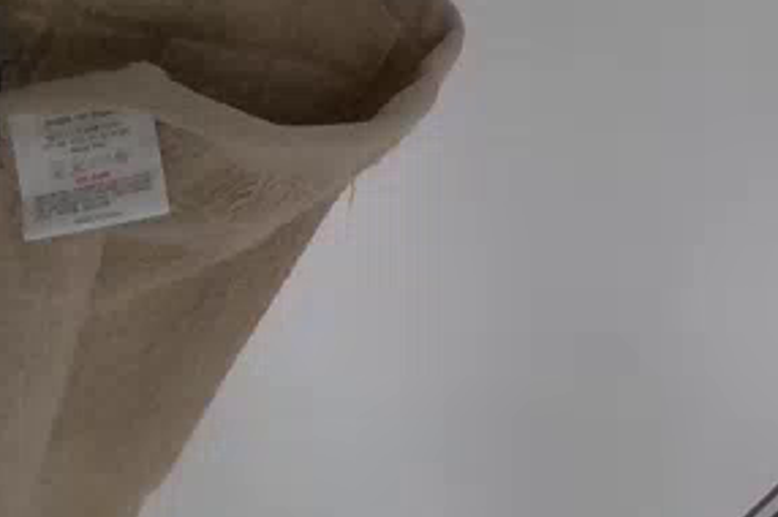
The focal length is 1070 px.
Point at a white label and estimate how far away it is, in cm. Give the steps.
Location: (88, 167)
Endpoints: (19, 179), (163, 163)
Size in pixels = sqrt((163 - 19)^2 + (179 - 163)^2) = 145 px
Real size: about 3.6 cm
Depth = focal length * real size / size in pixels = 1070 * 3.6 / 145 = 26.6 cm
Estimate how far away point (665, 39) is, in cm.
33.6
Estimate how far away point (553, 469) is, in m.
0.51
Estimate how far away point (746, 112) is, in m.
0.38
